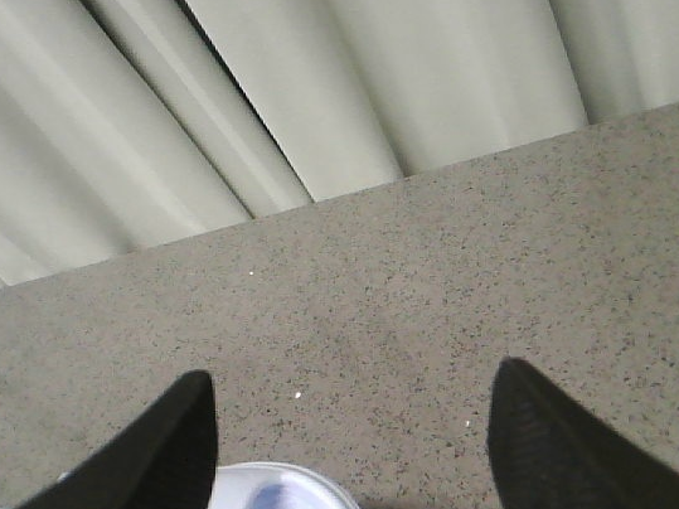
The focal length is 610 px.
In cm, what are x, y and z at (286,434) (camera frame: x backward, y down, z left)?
(-41.9, 12.1, 3.5)

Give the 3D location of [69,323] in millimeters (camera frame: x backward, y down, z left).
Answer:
(-668, 73, 286)

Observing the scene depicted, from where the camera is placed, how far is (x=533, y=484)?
93 mm

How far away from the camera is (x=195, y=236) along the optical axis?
0.679m

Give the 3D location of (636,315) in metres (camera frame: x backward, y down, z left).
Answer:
(-0.361, 0.036, -0.174)

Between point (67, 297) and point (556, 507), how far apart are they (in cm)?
71.3

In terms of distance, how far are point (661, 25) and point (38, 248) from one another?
0.679 metres

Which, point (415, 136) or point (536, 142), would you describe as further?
point (415, 136)

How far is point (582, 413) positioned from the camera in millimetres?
91

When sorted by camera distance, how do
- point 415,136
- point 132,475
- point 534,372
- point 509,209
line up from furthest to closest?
1. point 415,136
2. point 509,209
3. point 534,372
4. point 132,475

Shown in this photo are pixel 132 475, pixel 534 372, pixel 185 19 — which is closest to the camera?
pixel 132 475

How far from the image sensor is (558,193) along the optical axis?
466 millimetres

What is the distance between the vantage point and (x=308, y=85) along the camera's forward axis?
51.9 centimetres

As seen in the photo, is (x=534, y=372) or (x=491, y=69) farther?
(x=491, y=69)

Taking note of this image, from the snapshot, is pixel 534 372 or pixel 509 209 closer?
pixel 534 372

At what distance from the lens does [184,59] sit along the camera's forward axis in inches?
20.56

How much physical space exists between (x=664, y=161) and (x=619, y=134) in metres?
0.052

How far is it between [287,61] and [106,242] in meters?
0.343

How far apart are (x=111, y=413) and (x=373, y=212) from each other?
0.281 meters

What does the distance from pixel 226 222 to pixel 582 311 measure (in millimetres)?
395

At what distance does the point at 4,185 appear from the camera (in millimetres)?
678

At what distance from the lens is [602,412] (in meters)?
0.330

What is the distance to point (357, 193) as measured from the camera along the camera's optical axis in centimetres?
59.2
